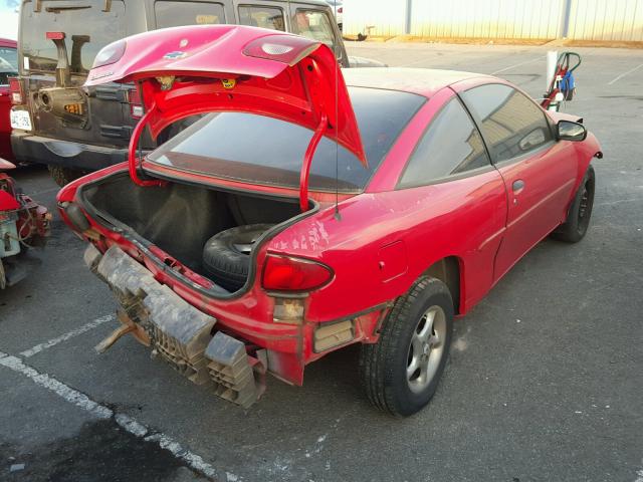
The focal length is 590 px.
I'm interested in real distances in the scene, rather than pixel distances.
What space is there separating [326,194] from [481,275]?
1130 mm

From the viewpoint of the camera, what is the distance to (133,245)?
9.39 ft

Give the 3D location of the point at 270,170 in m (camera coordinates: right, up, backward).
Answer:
(-0.25, 0.35, -2.90)

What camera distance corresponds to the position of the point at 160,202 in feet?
11.1

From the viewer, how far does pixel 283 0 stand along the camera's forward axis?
6.85m

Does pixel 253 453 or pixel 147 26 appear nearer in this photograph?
pixel 253 453

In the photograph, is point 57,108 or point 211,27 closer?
point 211,27

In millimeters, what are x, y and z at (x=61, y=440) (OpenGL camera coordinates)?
(-1197, -919, -2721)

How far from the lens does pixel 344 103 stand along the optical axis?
240 centimetres

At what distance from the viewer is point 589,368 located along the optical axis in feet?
10.6

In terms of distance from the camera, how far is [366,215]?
98.0 inches

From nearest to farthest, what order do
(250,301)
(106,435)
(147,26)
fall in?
(250,301) < (106,435) < (147,26)

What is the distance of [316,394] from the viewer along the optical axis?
306cm

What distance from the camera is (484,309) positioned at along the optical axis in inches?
154

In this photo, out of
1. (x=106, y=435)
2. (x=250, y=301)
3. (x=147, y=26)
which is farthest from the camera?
(x=147, y=26)

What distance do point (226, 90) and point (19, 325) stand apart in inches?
90.9

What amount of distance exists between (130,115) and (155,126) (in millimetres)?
2343

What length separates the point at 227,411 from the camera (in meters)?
2.92

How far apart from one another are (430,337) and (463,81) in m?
1.54

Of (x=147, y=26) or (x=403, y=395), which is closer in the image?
(x=403, y=395)

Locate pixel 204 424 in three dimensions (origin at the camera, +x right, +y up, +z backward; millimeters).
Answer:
(-561, -878, -2828)

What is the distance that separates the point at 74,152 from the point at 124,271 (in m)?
3.20

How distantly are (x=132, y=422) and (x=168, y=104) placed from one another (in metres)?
1.55
